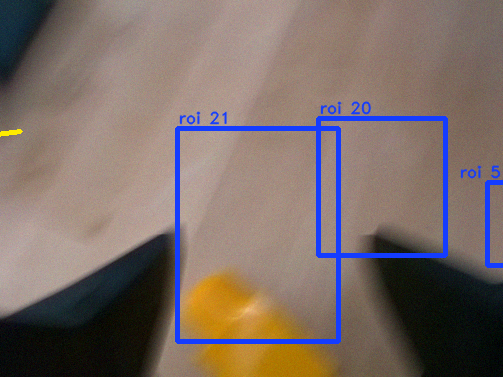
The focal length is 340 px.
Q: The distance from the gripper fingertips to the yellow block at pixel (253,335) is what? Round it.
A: 0.04 m
